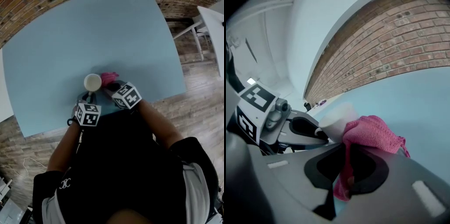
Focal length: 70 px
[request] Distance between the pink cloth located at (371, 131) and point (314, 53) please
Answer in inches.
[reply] 42.9 inches
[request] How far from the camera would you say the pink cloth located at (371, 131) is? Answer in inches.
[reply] 3.4 inches
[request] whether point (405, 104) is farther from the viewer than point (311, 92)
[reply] no
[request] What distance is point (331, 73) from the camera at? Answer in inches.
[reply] 36.9 inches
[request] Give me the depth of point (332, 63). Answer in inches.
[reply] 31.7 inches
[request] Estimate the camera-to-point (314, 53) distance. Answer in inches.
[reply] 27.7 inches
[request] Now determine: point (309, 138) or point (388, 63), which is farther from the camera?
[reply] point (388, 63)
